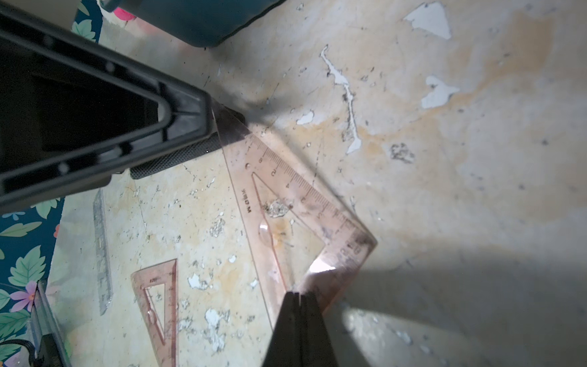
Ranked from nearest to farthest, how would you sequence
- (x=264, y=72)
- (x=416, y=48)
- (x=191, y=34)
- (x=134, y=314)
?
1. (x=416, y=48)
2. (x=264, y=72)
3. (x=191, y=34)
4. (x=134, y=314)

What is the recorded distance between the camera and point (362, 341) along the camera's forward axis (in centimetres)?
8.7

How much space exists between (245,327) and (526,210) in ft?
0.419

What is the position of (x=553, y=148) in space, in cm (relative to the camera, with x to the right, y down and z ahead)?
(7.4, -0.9, 6.1)

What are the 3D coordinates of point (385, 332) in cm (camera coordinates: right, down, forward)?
(3.4, 5.0, 8.2)

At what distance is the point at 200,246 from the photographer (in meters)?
0.156

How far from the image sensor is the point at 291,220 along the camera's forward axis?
0.112 meters

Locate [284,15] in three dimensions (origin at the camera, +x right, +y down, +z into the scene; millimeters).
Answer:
(-5, -96, 134)

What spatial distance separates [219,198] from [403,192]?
11.2 cm

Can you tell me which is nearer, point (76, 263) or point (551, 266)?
point (551, 266)

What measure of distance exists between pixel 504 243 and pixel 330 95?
0.274 ft

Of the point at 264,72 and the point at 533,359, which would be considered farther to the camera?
the point at 264,72

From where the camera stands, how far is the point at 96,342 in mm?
252

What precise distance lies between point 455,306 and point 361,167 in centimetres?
5.3

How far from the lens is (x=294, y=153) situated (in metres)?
0.116

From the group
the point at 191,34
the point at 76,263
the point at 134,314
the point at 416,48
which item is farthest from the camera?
the point at 76,263

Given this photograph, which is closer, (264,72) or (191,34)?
(264,72)

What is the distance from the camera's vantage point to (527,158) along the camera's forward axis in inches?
2.54

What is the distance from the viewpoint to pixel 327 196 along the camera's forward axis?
0.102 metres

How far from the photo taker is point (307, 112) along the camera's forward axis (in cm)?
11.5

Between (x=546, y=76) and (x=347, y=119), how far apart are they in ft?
0.204

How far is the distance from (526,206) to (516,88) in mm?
34

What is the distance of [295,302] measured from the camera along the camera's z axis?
0.285 feet
